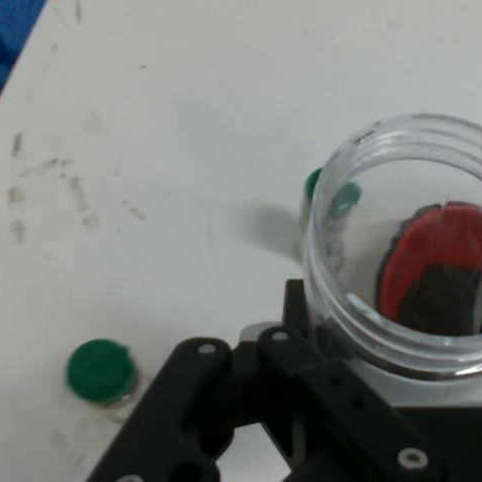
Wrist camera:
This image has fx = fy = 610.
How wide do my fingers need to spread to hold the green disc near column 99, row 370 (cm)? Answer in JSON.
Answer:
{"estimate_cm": 4.2}
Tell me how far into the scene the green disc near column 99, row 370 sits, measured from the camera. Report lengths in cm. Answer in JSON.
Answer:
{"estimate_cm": 35.1}
